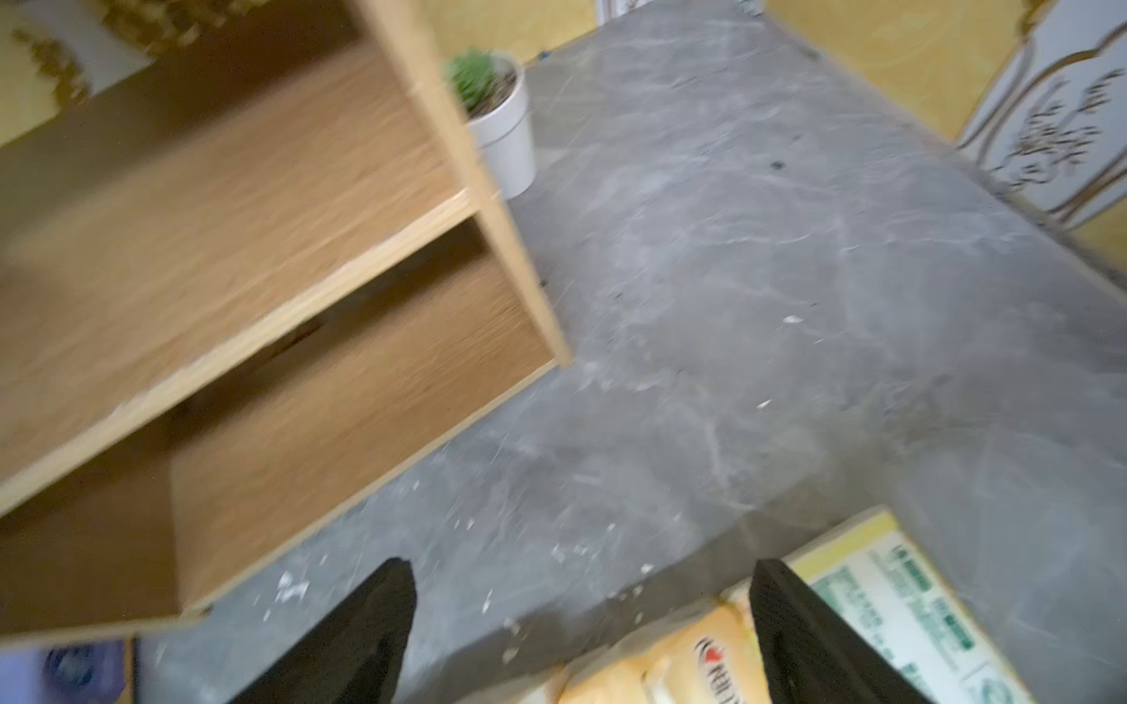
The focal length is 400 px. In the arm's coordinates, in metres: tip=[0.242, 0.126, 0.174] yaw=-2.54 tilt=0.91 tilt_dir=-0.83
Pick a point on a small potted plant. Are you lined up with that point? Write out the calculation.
Small potted plant: pixel (496, 116)
Where the gripper would land if lowered straight down: (628, 563)
Offset right in the picture: about -0.087 m
Offset up in the picture: about 0.307 m
Picture right, in the arm's axes = (cos(yaw), sin(yaw)) = (cos(-2.54), sin(-2.54)) = (-0.824, -0.566)
Picture up, in the arm's axes = (-sin(yaw), cos(yaw)) = (0.566, -0.824)
Move = offset right * picture right + offset up * picture up = -0.087 * (-0.824, -0.566) + 0.307 * (0.566, -0.824) = (0.245, -0.204) m
Target = tip + move = (0.242, 0.126) + (0.245, -0.204) = (0.487, -0.078) m
Length of the move = sqrt(0.245^2 + (-0.204)^2) = 0.319 m
Lined up (within 0.02 m)? 0.319 >= 0.02, so no
